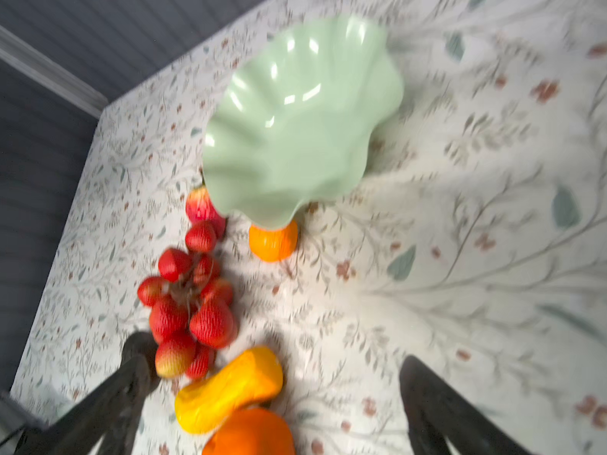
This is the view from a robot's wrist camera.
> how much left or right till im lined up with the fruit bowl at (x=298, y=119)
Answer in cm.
3.4 centimetres to the right
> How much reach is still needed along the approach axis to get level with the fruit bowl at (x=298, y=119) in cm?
28.8 centimetres
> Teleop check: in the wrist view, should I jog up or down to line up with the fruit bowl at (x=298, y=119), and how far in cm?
5.1 centimetres up
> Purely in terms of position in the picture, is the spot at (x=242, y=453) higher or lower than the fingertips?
lower
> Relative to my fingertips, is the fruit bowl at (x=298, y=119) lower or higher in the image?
higher
